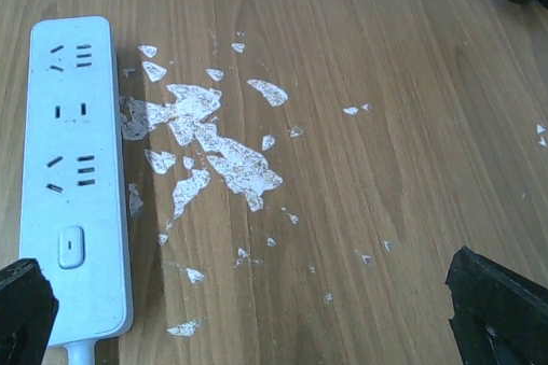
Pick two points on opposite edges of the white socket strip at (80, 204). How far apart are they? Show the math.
Actual span: about 4.6 cm
Edges: (21, 208), (126, 202)
Span in the image = sqrt((126 - 21)^2 + (208 - 202)^2) = 105 px
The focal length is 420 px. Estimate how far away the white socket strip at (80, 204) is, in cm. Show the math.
Distance from the camera = focal length * actual span / span in the image = 420 * 4.6 / 105 = 18.4 cm
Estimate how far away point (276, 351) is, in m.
0.194
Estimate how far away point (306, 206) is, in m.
0.230
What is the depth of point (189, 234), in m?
0.217
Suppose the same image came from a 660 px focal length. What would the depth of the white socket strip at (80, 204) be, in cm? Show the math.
Distance from the camera = focal length * actual span / span in the image = 660 * 4.6 / 105 = 28.9 cm
